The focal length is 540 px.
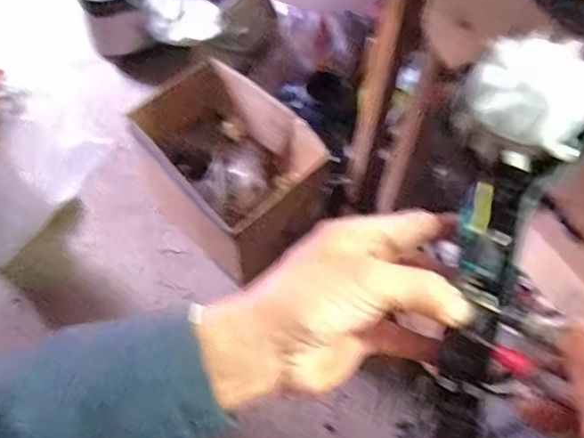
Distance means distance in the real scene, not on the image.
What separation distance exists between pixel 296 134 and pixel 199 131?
303mm

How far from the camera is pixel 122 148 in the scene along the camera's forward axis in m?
1.19

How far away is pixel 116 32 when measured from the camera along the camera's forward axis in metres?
1.37

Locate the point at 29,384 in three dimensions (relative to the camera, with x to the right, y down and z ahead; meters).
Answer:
(-0.141, 0.089, 0.282)

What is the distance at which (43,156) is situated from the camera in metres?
0.71

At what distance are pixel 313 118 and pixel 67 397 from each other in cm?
104.2

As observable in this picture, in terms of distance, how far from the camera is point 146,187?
1.26 meters

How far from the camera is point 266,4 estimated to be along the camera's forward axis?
4.009 ft

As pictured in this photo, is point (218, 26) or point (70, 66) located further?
point (70, 66)

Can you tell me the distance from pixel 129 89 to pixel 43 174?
2.910 feet

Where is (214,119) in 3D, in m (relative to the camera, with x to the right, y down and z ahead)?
(-0.184, -0.236, 1.272)

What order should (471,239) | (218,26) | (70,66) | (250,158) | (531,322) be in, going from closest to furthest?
(531,322) → (471,239) → (250,158) → (218,26) → (70,66)

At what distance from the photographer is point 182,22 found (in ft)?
4.14

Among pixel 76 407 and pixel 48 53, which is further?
pixel 48 53

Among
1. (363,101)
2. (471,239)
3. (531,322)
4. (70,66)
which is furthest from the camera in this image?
(70,66)

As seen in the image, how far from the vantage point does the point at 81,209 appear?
46.55 inches

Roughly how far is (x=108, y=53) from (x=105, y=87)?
10.1 cm

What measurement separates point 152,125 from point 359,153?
0.47 metres

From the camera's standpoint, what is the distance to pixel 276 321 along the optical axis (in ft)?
0.90

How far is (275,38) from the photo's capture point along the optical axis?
128.7 centimetres

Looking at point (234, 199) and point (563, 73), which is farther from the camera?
point (234, 199)

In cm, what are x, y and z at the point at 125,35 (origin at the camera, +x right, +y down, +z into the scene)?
(-43.7, -48.3, 138.4)

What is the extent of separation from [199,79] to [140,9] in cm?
29.5
